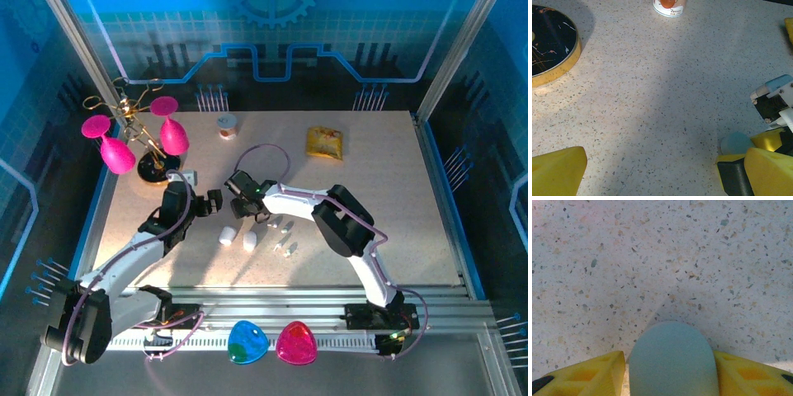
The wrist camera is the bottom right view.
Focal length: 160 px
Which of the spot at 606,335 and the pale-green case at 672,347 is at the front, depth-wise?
the pale-green case at 672,347
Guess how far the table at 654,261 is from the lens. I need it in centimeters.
9.9 cm
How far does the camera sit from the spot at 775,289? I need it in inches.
3.7 in
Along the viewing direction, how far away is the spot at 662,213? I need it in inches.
3.9 in
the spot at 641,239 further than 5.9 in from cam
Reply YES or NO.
NO
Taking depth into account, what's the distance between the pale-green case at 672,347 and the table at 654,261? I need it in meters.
0.053 m
